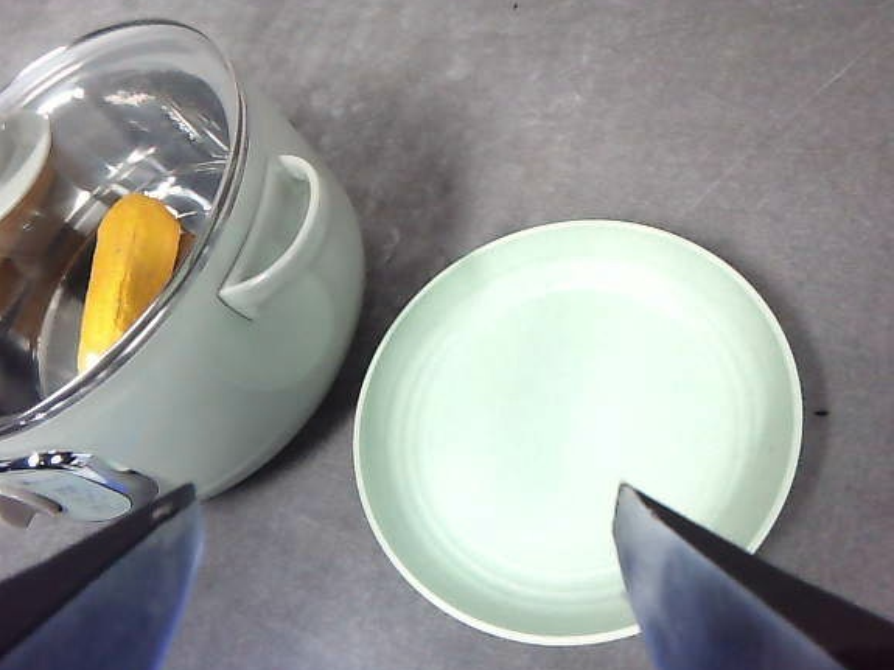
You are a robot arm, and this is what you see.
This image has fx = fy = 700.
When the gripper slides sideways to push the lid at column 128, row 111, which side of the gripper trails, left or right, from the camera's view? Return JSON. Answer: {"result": "right"}
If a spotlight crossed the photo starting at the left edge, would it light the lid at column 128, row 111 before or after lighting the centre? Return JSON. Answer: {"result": "before"}
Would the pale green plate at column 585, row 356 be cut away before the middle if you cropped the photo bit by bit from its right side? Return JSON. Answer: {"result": "yes"}
